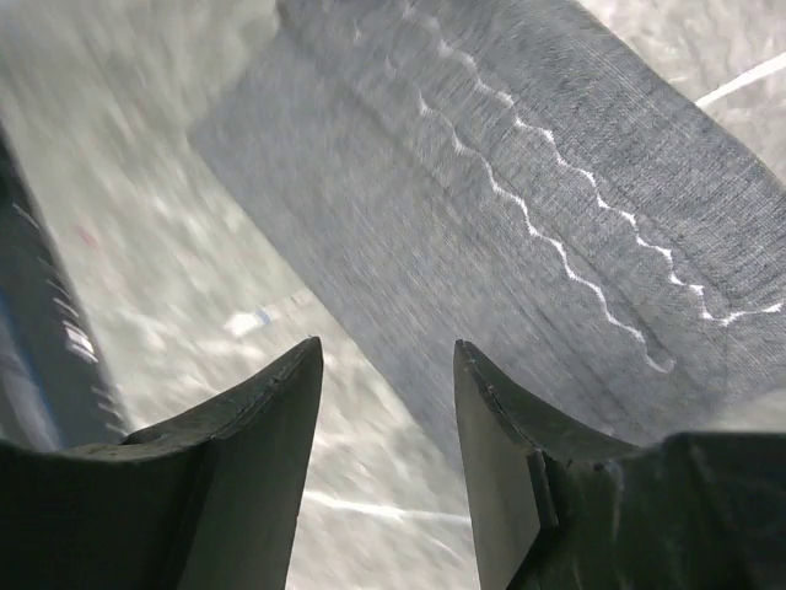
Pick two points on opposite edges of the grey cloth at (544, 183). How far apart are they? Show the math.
Real span ≈ 17.3 cm
Opposite edges: (355, 340), (666, 84)
Span in the image = √((666 − 355)² + (340 − 84)²) = 403 px
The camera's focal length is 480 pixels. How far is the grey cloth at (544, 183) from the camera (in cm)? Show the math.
Distance = focal length × real span ÷ span in the image = 480 × 17.3 ÷ 403 = 20.6 cm
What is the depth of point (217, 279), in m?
0.267
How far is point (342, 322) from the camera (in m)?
0.244
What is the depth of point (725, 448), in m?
0.033
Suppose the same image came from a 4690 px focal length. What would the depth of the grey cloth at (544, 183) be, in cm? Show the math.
Distance = focal length × real span ÷ span in the image = 4690 × 17.3 ÷ 403 = 201.3 cm
